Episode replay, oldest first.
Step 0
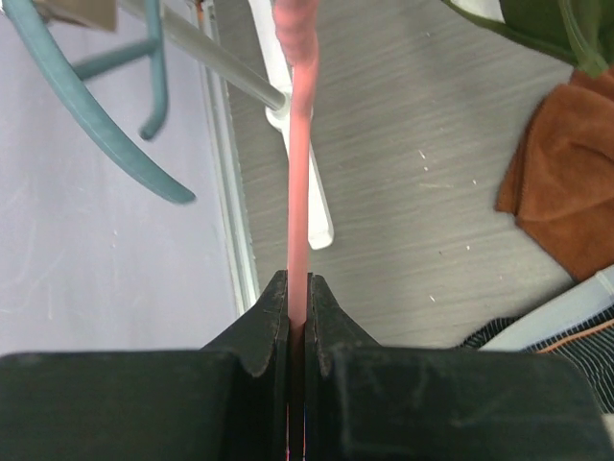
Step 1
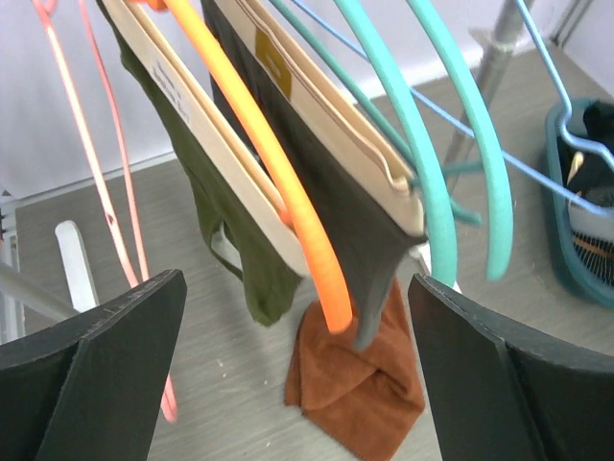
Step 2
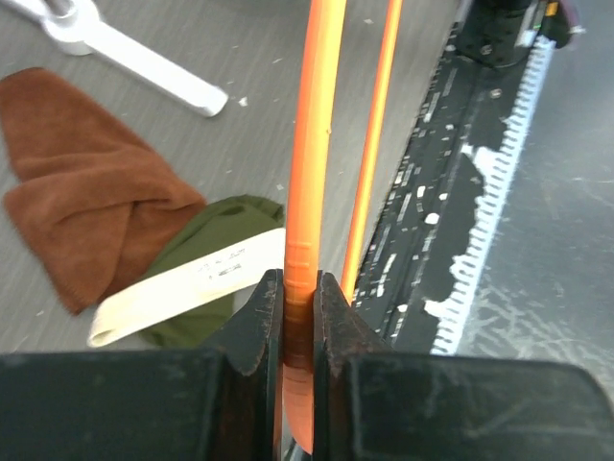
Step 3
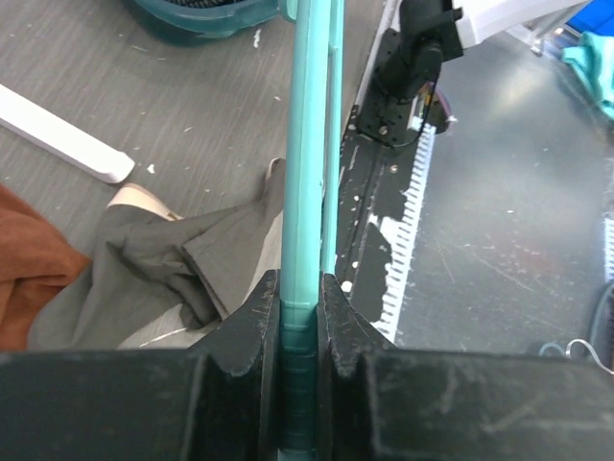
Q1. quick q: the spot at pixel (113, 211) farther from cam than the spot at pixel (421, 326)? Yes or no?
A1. no

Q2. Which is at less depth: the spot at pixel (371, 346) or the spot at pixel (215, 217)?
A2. The spot at pixel (371, 346) is nearer.

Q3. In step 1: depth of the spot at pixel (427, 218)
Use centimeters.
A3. Somewhere near 18.9 centimetres.

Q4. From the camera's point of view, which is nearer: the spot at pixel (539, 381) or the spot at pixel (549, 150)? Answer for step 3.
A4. the spot at pixel (539, 381)

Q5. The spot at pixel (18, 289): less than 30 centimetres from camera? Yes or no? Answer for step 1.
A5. no

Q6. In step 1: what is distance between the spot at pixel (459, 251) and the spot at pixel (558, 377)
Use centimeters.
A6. Around 60.8 centimetres.

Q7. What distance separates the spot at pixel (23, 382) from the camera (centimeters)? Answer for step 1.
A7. Estimated at 6.3 centimetres.

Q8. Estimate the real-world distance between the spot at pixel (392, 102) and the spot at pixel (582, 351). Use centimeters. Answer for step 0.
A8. Roughly 33.3 centimetres in a straight line.

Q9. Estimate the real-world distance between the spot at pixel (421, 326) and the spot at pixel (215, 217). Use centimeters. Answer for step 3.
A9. It's about 28.3 centimetres.

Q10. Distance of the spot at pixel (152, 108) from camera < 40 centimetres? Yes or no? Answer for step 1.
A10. no

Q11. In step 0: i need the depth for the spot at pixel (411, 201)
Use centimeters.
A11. Estimated at 48.9 centimetres.

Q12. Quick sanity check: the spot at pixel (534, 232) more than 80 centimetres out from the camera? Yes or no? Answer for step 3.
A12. no

